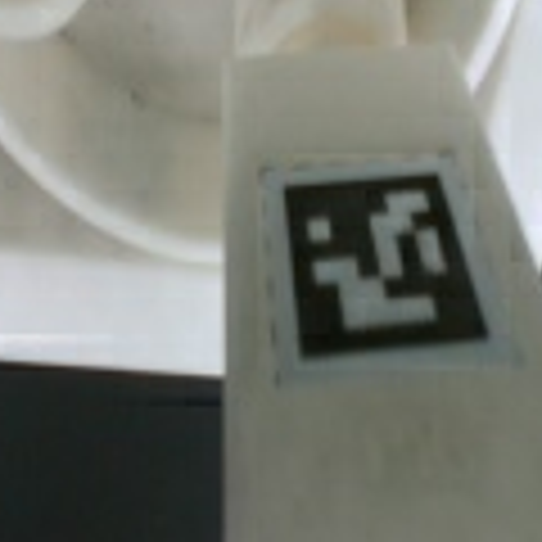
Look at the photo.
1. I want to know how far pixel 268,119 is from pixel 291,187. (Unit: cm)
0.9 centimetres
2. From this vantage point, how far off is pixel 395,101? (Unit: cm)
10.0 centimetres
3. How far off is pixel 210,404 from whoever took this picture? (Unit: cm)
21.6 centimetres
